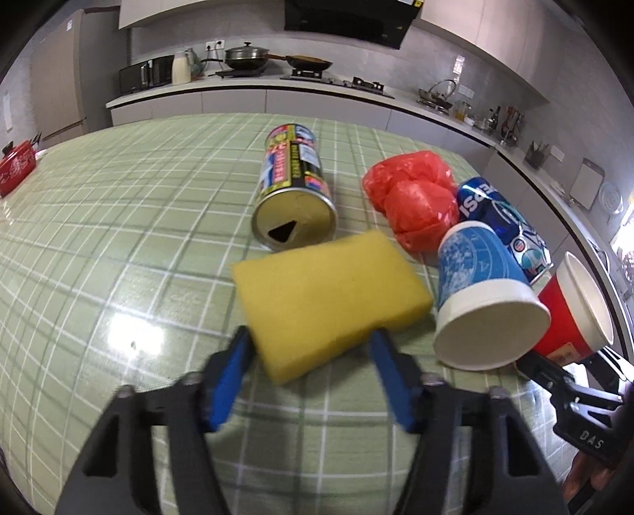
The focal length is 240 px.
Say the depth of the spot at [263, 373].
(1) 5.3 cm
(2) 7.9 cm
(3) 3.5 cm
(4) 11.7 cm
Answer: 4
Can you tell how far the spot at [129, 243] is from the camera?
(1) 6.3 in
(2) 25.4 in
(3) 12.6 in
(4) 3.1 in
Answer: 1
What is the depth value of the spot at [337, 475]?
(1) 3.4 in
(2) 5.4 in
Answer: 1
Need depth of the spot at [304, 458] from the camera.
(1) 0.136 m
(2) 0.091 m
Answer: 2
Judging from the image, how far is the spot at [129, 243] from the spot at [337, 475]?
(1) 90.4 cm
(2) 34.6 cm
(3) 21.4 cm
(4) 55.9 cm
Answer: 3
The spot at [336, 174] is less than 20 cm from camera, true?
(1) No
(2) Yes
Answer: 1
